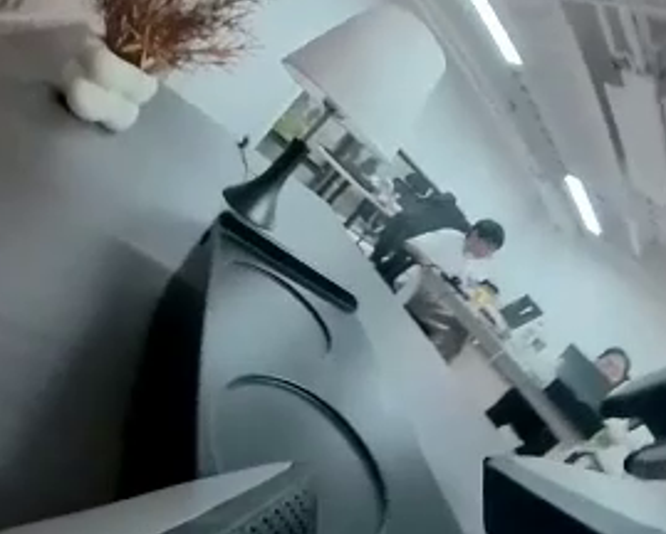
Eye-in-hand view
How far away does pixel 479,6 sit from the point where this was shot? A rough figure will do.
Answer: About 2208 mm.
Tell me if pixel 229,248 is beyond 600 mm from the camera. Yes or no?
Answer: No.
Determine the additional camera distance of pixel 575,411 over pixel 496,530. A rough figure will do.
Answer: About 1030 mm.
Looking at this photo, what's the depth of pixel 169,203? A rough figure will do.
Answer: About 406 mm.
